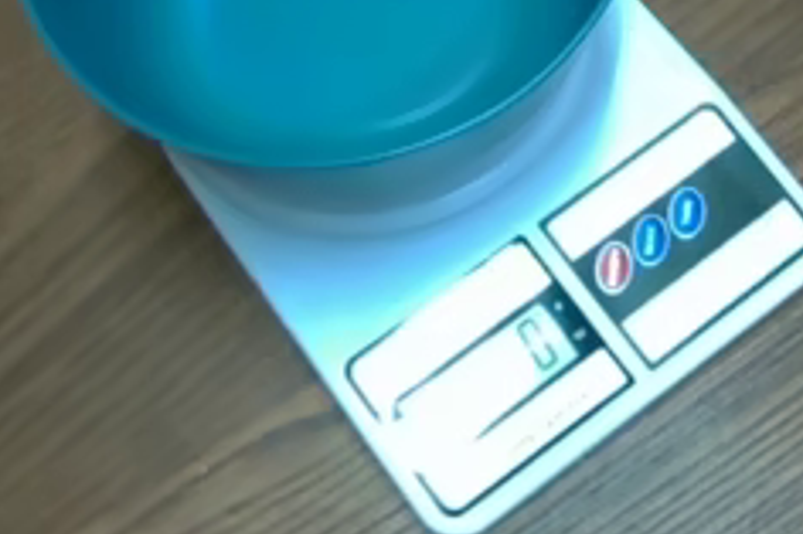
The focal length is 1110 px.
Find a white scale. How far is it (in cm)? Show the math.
Pixel: (505, 301)
Endpoints: (309, 356), (709, 78)
Size in the image = sqrt((709 - 309)^2 + (356 - 78)^2) = 487 px
True size ≈ 15.1 cm
Depth = focal length * true size / size in the image = 1110 * 15.1 / 487 = 34.4 cm
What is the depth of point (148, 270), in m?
0.36
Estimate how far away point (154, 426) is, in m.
0.35
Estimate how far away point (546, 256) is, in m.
0.34
